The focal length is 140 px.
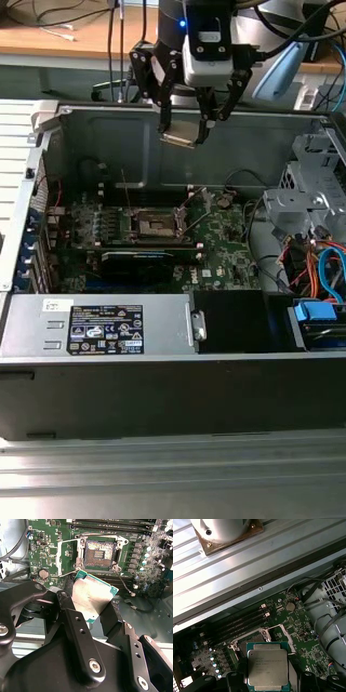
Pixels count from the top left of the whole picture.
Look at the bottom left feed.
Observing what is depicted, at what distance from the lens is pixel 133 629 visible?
0.119 meters

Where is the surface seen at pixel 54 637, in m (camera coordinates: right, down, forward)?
(-0.022, 0.021, 0.095)

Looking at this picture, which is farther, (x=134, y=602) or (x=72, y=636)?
(x=134, y=602)

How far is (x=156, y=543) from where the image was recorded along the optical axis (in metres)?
0.278

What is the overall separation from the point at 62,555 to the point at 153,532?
177 millimetres

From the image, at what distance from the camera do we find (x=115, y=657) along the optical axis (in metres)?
0.084

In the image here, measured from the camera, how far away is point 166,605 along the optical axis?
0.285m

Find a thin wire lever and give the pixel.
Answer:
(124, 583)

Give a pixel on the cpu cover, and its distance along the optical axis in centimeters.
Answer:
[67, 557], 28.9 centimeters

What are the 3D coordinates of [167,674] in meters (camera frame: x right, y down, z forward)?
(0.050, 0.043, 0.090)

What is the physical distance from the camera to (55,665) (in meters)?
0.063

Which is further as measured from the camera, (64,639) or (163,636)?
(163,636)

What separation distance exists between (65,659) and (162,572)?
315mm

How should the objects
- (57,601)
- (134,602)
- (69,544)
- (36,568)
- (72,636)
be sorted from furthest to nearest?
(134,602) → (36,568) → (69,544) → (57,601) → (72,636)

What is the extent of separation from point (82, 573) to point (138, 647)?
82mm

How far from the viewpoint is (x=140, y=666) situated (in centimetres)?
7.8

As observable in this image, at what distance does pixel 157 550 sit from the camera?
0.936 feet

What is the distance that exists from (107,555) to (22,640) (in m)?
0.220

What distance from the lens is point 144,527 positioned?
0.259m
